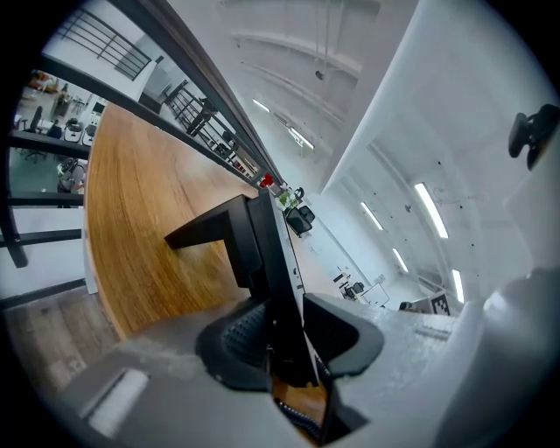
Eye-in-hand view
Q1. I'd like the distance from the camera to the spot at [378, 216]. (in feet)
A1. 15

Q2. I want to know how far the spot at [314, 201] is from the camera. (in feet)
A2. 17

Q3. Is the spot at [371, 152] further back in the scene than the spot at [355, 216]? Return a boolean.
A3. False

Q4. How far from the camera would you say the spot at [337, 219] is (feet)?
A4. 17

